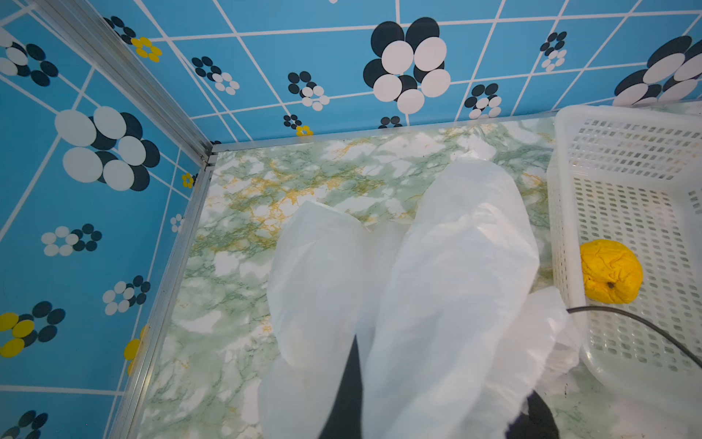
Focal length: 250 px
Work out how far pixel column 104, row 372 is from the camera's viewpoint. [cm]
35.9
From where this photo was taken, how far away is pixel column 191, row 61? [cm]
41.1
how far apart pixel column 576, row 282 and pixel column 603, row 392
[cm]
15.5
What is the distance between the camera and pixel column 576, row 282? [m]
0.261
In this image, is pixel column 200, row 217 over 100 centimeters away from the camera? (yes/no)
No
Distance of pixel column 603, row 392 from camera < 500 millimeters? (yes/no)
Yes
